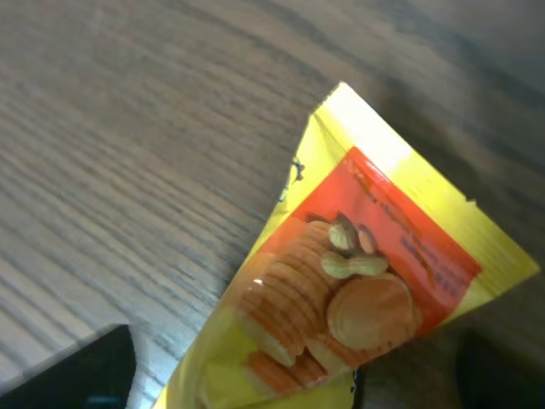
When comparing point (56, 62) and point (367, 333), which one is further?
point (56, 62)

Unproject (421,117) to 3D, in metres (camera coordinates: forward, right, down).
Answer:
(0.129, 0.050, -0.029)

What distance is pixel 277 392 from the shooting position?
3.38 inches

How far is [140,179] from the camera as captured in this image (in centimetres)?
14.5

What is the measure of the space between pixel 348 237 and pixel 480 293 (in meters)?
0.036

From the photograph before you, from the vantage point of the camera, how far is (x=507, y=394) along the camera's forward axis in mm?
66

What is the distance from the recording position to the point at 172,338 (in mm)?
131

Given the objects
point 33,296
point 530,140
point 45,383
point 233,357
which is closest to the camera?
point 45,383

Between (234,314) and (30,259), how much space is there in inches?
3.97

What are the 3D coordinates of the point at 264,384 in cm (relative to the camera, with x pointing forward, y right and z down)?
(8.6, -0.2, 4.0)

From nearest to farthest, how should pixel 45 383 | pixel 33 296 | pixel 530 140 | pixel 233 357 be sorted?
1. pixel 45 383
2. pixel 233 357
3. pixel 530 140
4. pixel 33 296

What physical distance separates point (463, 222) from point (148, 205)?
4.10 inches

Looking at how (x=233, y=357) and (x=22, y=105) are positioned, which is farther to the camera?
(x=22, y=105)

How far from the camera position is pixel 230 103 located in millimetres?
144

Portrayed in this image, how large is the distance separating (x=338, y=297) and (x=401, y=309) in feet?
0.052

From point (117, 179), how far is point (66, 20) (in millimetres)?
76

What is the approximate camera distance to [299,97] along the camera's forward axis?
139 mm

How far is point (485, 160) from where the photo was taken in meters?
0.122

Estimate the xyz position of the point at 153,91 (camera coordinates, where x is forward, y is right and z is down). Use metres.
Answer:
(0.151, -0.046, -0.043)

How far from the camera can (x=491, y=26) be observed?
0.130 meters

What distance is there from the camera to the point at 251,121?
0.462 feet

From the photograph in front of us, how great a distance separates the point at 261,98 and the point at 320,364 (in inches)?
3.71

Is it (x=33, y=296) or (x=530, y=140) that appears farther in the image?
(x=33, y=296)
